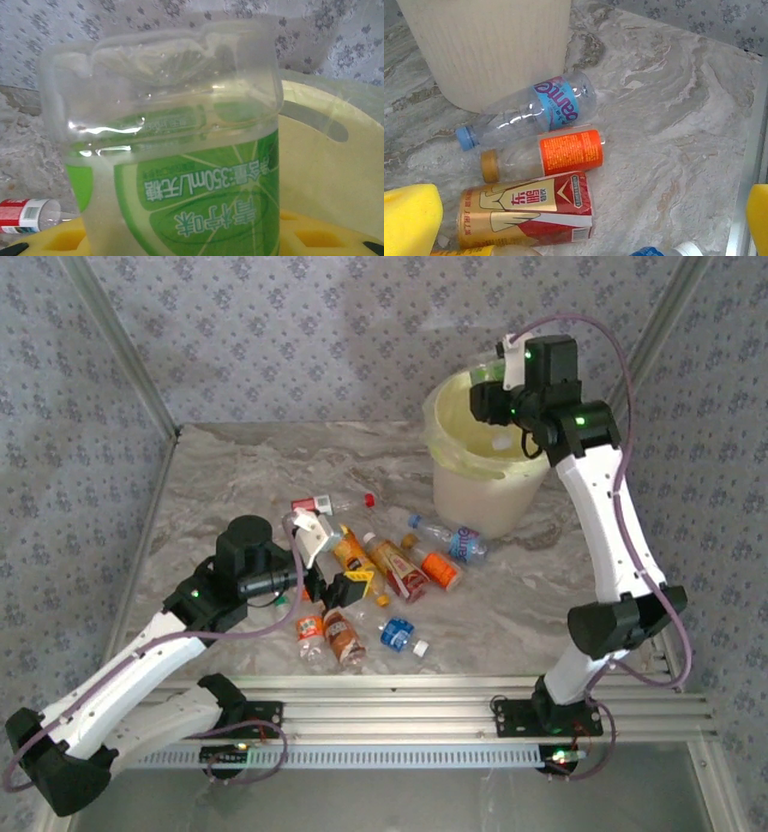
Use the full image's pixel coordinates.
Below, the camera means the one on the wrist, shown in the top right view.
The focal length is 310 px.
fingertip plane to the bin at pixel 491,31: 28.3 cm.
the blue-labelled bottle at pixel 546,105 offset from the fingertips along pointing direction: 29.5 cm.
